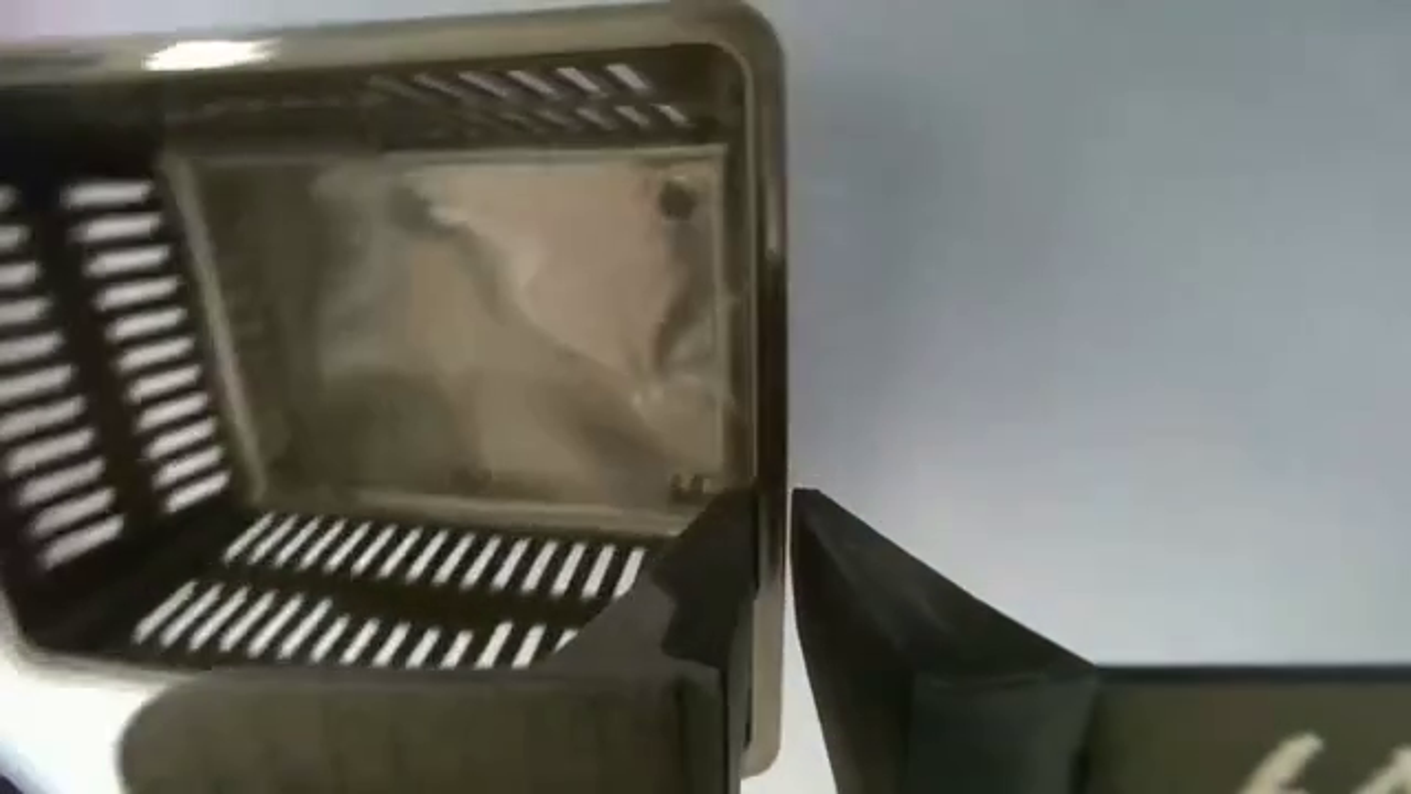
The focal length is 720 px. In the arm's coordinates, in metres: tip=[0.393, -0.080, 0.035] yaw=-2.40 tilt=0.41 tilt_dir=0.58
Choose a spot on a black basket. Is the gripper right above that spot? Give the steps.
Black basket: at (442, 331)
Going straight down, the gripper lands at: (844, 440)
Gap right in the image ≈ -0.099 m
Gap up in the image ≈ 0.018 m
Image right, in the arm's axes = (cos(yaw), sin(yaw)) = (cos(-2.40), sin(-2.40)) = (-0.737, -0.675)
Image up, in the arm's axes = (-sin(yaw), cos(yaw)) = (0.675, -0.737)
Move = gap right × image right + gap up × image up = -0.099 × (-0.737, -0.675) + 0.018 × (0.675, -0.737) = (0.085, 0.054) m
Target = tip + move = (0.393, -0.080) + (0.085, 0.054) = (0.478, -0.026) m
Length of the move = √(0.085² + 0.054²) = 0.101 m
Lined up (within 0.02 m)? 0.101 ≥ 0.02, so no
